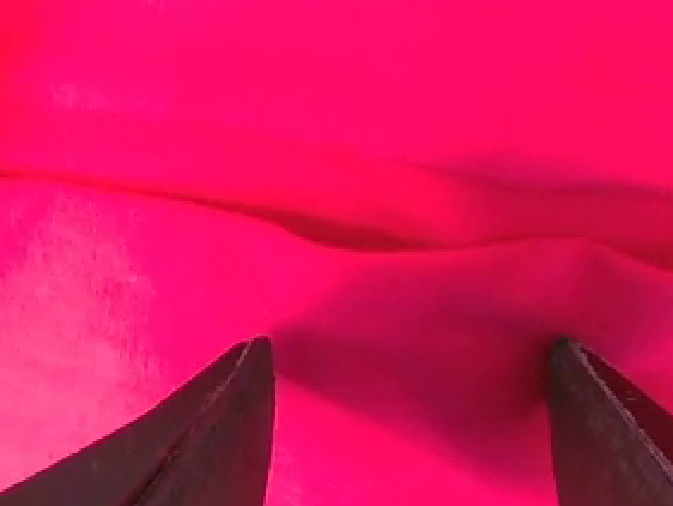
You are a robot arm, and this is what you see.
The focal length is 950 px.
So how far away from us is the point at (20,99) in this picture?
Options: 16.6 inches | 5.5 inches | 3.2 inches | 9.6 inches
5.5 inches
So how far away from us is the point at (125,504) in this picture?
Options: 3.3 inches | 1.8 inches
3.3 inches
So how far away from us is the point at (542,92) in this picture?
Options: 4.9 inches | 2.5 inches
4.9 inches
